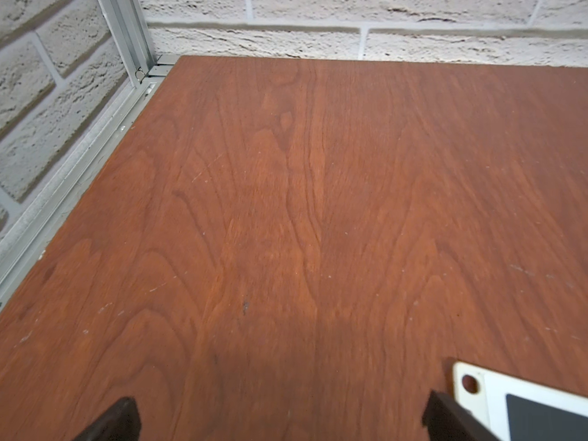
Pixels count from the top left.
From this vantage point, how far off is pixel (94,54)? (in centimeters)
Maybe 32.2 cm.

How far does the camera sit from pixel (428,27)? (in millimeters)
It's about 368 mm away.

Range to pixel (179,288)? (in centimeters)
The depth is 18.2 cm.

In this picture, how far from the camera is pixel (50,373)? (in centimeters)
It's 15.3 cm away.

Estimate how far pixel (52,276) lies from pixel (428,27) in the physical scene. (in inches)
17.4 in

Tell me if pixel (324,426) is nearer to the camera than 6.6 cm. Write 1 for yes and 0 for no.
0

